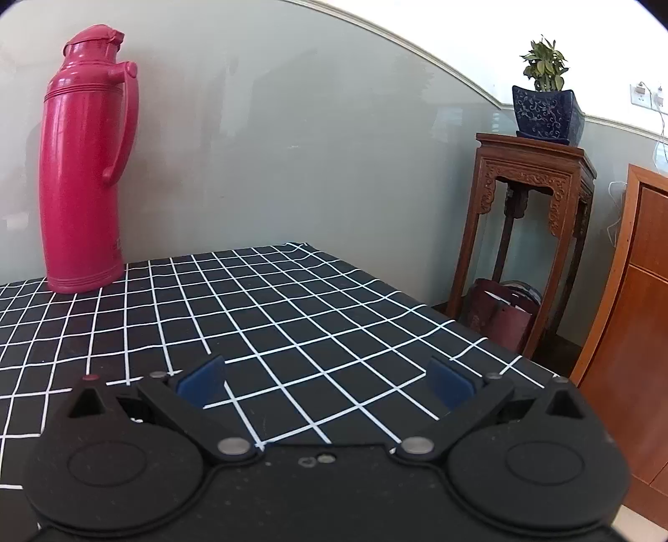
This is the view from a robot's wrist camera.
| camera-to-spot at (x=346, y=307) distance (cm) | 38.2 |
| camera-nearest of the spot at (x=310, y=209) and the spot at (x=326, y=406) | spot at (x=326, y=406) |
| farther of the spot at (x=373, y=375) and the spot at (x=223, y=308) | spot at (x=223, y=308) |
